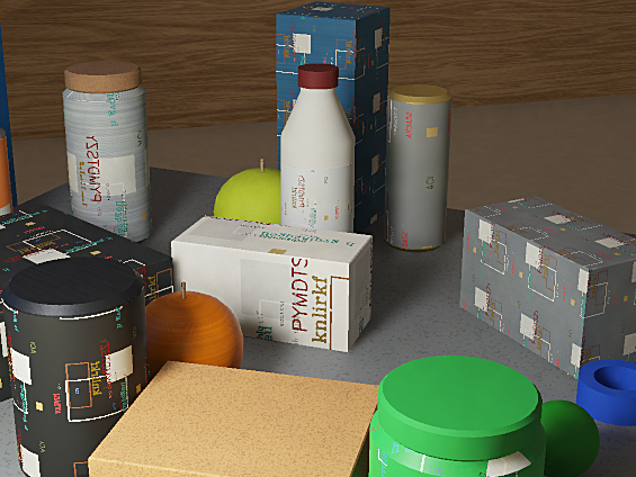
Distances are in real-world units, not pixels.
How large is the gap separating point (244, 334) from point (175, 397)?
18.6cm

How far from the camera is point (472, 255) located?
788 millimetres

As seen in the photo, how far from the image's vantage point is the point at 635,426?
654mm

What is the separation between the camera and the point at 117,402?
57.4 cm

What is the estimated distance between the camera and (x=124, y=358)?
57.0 cm

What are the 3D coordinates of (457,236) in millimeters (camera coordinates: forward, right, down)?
(955, 122, -1)

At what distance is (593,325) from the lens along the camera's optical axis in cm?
69.8

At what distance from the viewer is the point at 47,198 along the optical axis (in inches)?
41.23

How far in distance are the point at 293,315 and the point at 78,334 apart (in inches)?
8.75

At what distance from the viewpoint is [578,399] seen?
26.58 inches

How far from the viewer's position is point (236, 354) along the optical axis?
0.66 metres

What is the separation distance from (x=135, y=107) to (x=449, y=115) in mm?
256

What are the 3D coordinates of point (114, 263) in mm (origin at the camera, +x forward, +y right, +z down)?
(600, -112, 14)

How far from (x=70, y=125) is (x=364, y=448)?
0.46 metres

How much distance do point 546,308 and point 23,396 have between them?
0.34 metres

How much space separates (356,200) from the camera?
0.94m

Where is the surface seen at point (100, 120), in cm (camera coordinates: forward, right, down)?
(87.4, -17.5, -9.5)

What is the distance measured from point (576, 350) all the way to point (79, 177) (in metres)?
0.43
